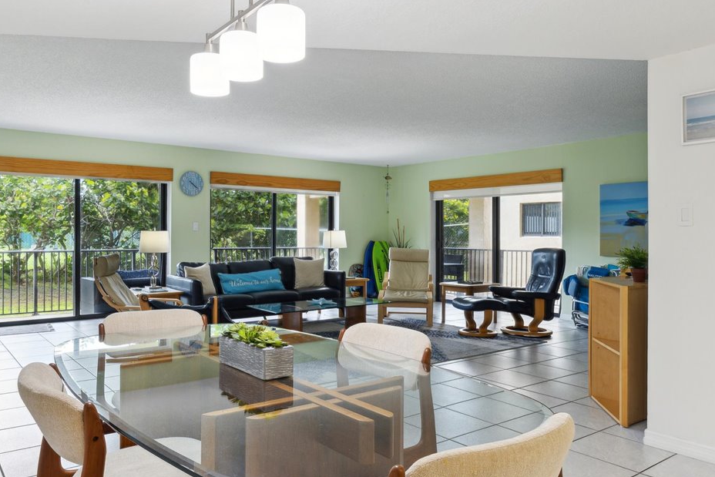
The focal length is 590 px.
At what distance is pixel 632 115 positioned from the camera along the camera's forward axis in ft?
19.4

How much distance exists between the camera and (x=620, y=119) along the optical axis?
6059 mm

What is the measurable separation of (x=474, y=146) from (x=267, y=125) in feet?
9.45

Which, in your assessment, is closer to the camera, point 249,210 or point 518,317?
point 518,317

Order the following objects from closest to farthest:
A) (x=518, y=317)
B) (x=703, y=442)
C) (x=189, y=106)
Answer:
(x=703, y=442)
(x=189, y=106)
(x=518, y=317)

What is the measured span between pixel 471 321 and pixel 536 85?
2.69 m

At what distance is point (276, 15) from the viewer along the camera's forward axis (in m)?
1.59

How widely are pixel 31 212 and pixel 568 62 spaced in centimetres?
586

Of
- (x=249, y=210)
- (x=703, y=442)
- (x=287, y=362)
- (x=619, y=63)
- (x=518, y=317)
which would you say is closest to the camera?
(x=287, y=362)

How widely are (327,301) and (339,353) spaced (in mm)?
3501

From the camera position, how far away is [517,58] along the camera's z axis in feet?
13.0

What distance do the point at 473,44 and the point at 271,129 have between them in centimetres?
389

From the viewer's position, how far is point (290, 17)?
160 cm

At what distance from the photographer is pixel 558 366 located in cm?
494

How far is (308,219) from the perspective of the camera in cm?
933

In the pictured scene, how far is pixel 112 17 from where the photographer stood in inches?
94.5

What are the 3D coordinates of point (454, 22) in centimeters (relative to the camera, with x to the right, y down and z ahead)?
(40, -92, 256)

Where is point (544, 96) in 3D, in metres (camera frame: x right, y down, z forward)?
(1.55, -1.19, 5.08)

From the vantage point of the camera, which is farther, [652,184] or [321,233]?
[321,233]

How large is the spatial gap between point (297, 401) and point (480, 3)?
1.69 m

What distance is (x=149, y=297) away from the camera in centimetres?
575

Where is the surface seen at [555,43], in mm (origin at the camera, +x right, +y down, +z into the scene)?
(917, -914, 2849)
